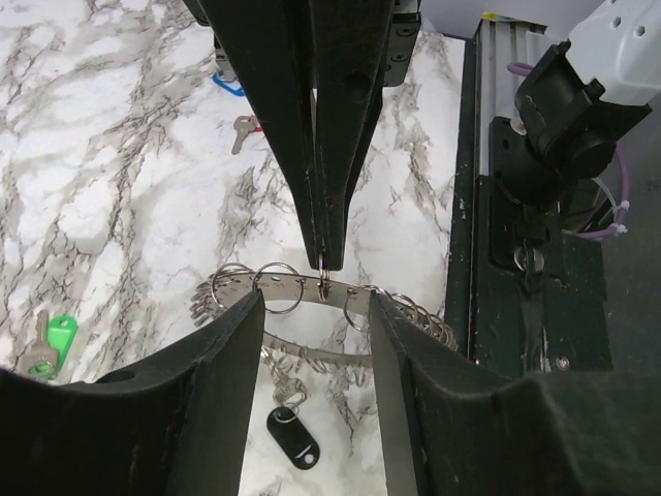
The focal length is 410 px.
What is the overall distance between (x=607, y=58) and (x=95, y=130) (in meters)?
0.450

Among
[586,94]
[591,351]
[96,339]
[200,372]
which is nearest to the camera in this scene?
[200,372]

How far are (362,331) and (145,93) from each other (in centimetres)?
34.8

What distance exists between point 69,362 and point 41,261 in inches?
3.72

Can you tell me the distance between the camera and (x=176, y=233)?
0.364 m

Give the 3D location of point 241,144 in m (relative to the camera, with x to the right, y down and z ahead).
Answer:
(-0.096, -0.113, 0.420)

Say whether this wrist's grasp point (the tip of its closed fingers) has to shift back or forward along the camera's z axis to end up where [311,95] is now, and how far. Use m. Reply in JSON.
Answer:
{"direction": "back", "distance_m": 0.028}

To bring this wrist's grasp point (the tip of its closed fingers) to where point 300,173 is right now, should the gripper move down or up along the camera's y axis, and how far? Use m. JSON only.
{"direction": "up", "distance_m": 0.046}

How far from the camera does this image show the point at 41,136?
397 mm

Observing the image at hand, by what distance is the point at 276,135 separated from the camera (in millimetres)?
127

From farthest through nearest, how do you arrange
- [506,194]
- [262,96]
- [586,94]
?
[506,194] → [586,94] → [262,96]

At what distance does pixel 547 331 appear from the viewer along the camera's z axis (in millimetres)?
356

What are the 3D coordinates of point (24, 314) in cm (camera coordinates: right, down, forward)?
(-24.4, 4.9, 31.6)

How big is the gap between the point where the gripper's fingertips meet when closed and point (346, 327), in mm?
197

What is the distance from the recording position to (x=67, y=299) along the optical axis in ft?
1.067

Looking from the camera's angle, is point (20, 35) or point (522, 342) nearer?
point (522, 342)

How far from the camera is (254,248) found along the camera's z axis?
14.38 inches

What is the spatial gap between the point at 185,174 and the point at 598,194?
44.3 cm

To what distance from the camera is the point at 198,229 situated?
0.368m

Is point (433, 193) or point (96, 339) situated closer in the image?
point (96, 339)

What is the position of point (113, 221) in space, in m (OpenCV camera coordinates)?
(-0.199, -0.028, 0.362)

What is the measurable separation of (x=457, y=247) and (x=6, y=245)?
40.3cm

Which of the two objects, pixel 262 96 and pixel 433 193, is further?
pixel 433 193

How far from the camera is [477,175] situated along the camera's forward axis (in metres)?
0.438

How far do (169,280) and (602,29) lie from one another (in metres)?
0.374

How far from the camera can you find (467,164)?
44.6 cm

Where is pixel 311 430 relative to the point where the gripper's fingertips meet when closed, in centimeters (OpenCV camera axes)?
(-1.0, 11.3, 15.0)
